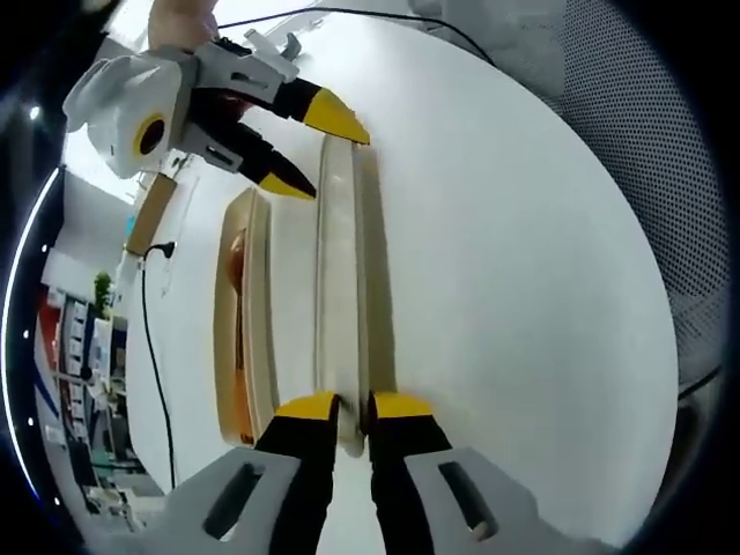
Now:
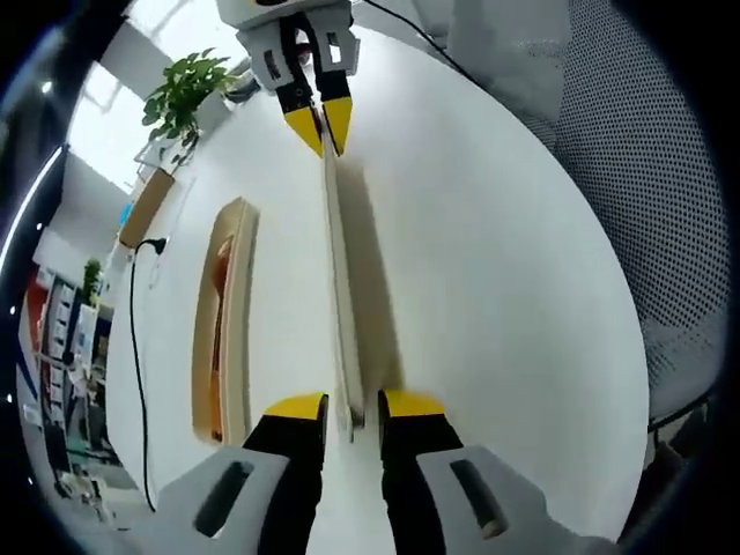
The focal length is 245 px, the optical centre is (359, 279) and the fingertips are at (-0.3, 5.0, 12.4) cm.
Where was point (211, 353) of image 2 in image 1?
[233, 353]
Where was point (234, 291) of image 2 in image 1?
[252, 288]
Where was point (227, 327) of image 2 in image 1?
[248, 325]
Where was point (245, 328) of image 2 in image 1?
[268, 324]
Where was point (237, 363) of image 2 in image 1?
[263, 361]
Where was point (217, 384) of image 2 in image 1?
[243, 385]
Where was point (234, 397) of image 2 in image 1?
[262, 397]
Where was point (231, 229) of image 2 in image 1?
[243, 222]
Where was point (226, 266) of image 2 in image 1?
[241, 261]
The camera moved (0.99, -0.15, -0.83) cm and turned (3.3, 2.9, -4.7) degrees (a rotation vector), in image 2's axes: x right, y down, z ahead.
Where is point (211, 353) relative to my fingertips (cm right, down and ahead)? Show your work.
In image 1: (233, 353)
Lens distortion: too large to triangulate
Estimated depth: about 18.0 cm
Right of the camera: about -13.1 cm
Down from the camera: about 6.5 cm
Offset = (right, down, depth) - fingertips = (-13.1, 6.5, 18.0) - (-0.3, 5.0, 12.4) = (-12.8, 1.5, 5.6) cm
Between the fingers? no
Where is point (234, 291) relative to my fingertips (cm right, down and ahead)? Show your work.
In image 1: (252, 288)
Lens distortion: small
With the camera's turn undone = (252, 288) rotated by (-3.3, -2.9, 4.7) degrees = (236, 293)
Parallax in x = 236 - 234 = 2 px, too small to triangulate
Estimated depth: about 18.1 cm
Right of the camera: about -10.2 cm
Down from the camera: about 1.0 cm
Offset = (right, down, depth) - fingertips = (-10.2, 1.0, 18.1) - (-0.3, 5.0, 12.4) = (-9.9, -4.0, 5.7) cm
Between the fingers? no
